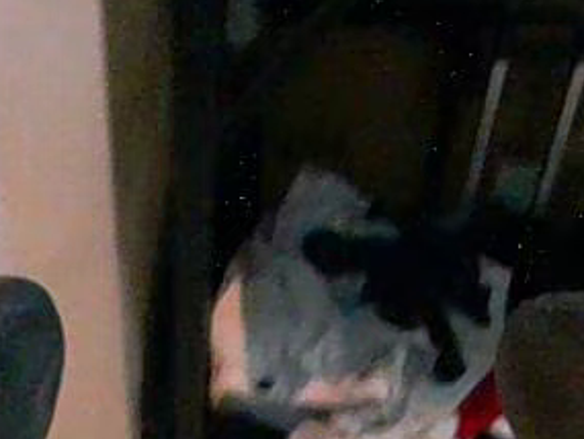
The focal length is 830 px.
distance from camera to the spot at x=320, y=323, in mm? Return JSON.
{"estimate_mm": 850}
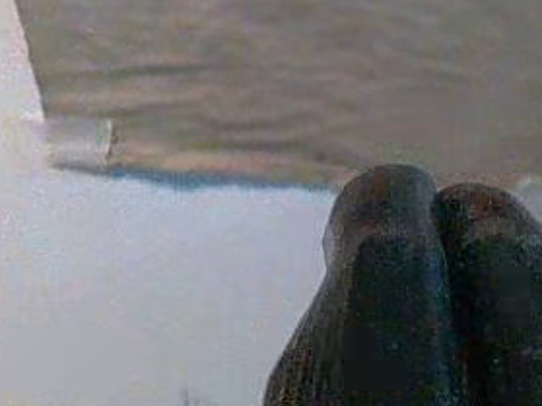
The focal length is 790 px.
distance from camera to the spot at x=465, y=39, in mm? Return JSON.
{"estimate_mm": 413}
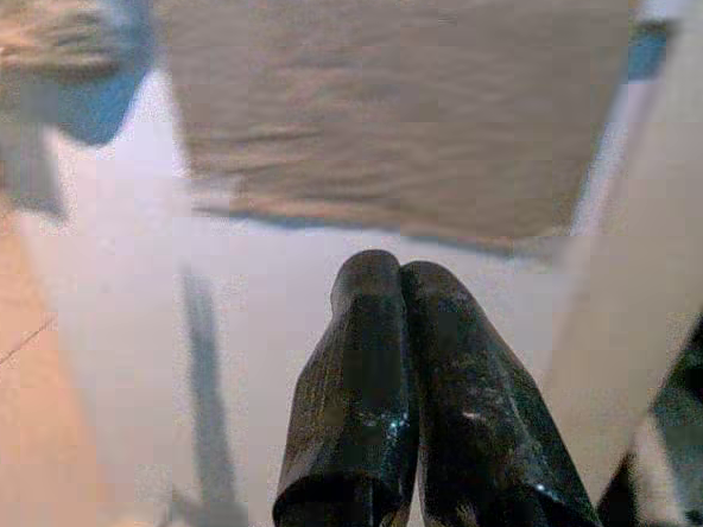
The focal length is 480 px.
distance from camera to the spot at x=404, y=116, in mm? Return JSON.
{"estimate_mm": 341}
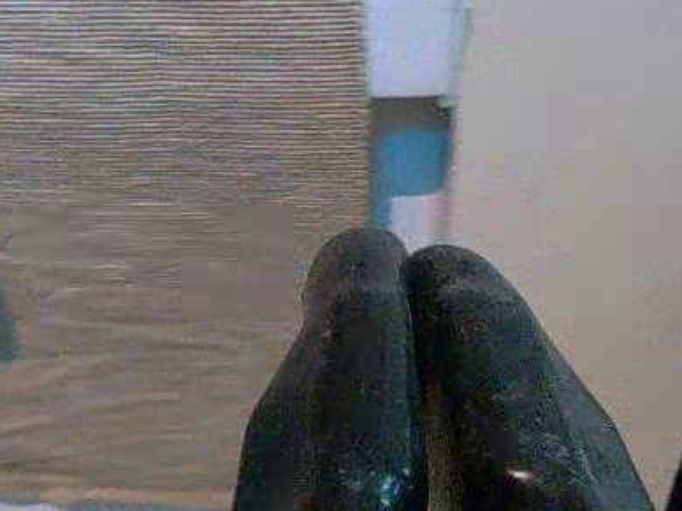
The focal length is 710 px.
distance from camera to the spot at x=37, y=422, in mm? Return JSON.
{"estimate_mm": 266}
